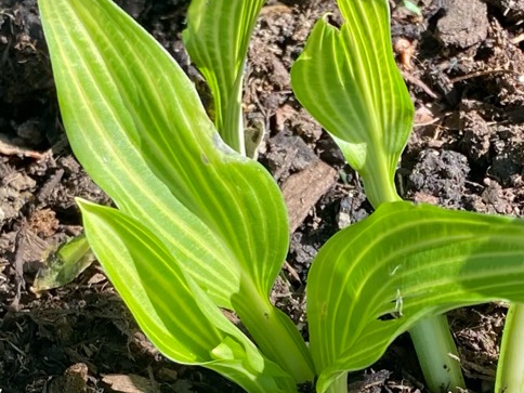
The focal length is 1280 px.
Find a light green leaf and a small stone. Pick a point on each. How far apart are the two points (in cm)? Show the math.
Light green leaf: at (166, 157), depth: about 32.7 cm
Small stone: at (462, 24), depth: about 41.5 cm
Gap in the image plane: about 9.1 cm
Depth gap = 41.5 - 32.7 = 8.8 cm
Distance = sqrt(gap in the image plane^2 + depth gap^2) = sqrt(9.1^2 + 8.8^2) = 12.7 cm
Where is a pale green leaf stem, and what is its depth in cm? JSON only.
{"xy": [357, 70], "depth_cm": 33.4}
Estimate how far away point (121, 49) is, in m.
0.320
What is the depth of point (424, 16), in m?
0.425
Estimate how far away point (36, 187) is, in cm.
39.9
